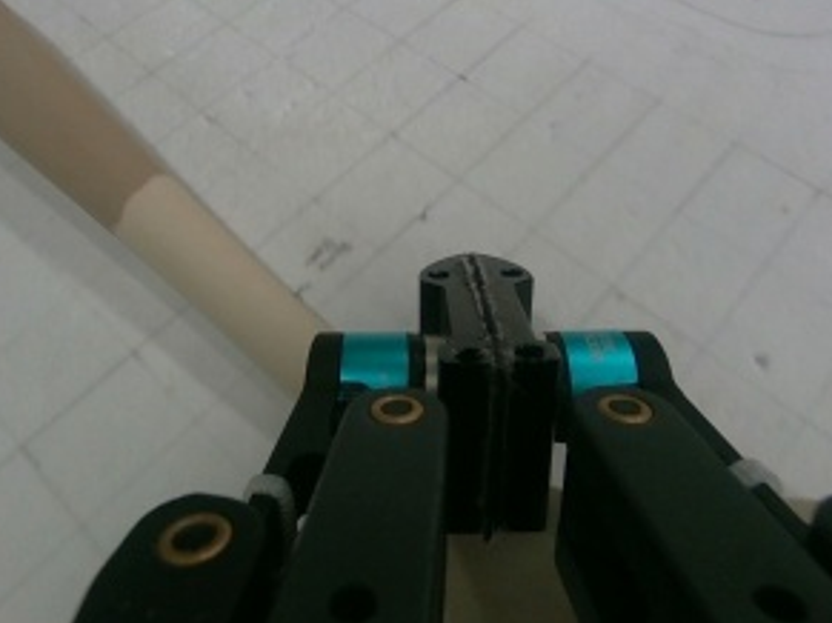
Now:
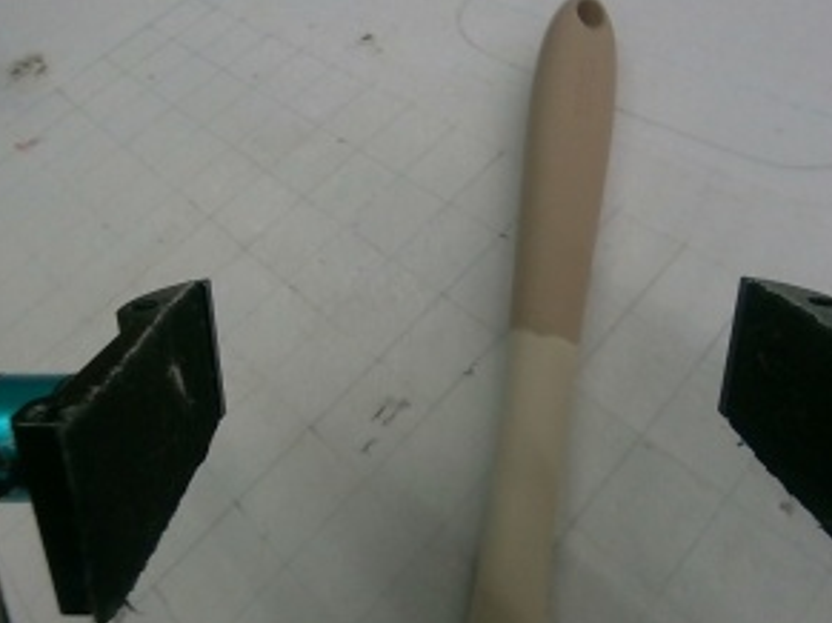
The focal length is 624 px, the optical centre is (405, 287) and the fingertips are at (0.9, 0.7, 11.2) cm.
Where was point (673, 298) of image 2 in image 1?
[648, 151]
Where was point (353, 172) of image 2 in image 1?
[287, 1]
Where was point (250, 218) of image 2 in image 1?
[158, 41]
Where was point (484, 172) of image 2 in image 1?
[442, 12]
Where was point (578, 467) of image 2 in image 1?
[546, 315]
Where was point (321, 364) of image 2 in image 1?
[245, 202]
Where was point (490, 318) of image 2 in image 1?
[446, 162]
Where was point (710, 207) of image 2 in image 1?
[687, 65]
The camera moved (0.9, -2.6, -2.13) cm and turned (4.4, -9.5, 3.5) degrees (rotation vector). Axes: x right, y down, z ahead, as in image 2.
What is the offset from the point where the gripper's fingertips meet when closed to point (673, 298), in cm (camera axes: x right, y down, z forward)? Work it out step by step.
In image 1: (648, 151)
Lens distortion: small
Without the rotation = (648, 151) rotated by (-4.4, 9.5, -3.5) degrees = (763, 173)
Parallax in y = 173 - 298 = -125 px
Pixels from centre = 173 - 287 = -114 px
Depth = (focal length × move down - pixels from centre × move ahead) / parallax = (624 × (-2.6) - (-114) × (-2.13)) / (-125) = (-1622.4 - 242.82) / (-125) = -1865.22 / (-125) = 14.9 cm
Right of the camera = (x - centre x) × depth / focal length = (673 - 405) × 14.9 / 624 = 6.4 cm
Down from the camera = (y - centre y) × depth / focal length = (298 - 287) × 14.9 / 624 = 0.3 cm
From the fingertips = (right, down, depth) - fingertips = (6.4, 0.3, 14.9) - (0.9, 0.7, 11.2) = (5.5, -0.4, 3.7) cm
Between the fingers? no
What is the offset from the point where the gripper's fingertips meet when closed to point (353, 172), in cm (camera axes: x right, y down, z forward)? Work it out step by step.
In image 1: (287, 1)
Lens distortion: small
Without the rotation = (287, 1) rotated by (-4.4, 9.5, -3.5) degrees = (379, 66)
Parallax in y = 66 - 172 = -106 px
Pixels from centre = 66 - 287 = -221 px
Depth = (focal length × move down - pixels from centre × move ahead) / parallax = (624 × (-2.6) - (-221) × (-2.13)) / (-106) = (-1622.4 - 470.73) / (-106) = -2093.13 / (-106) = 19.7 cm
Right of the camera = (x - centre x) × depth / focal length = (353 - 405) × 19.7 / 624 = -1.6 cm
Down from the camera = (y - centre y) × depth / focal length = (172 - 287) × 19.7 / 624 = -3.6 cm
From the fingertips = (right, down, depth) - fingertips = (-1.6, -3.6, 19.7) - (0.9, 0.7, 11.2) = (-2.5, -4.3, 8.5) cm
Between the fingers? no
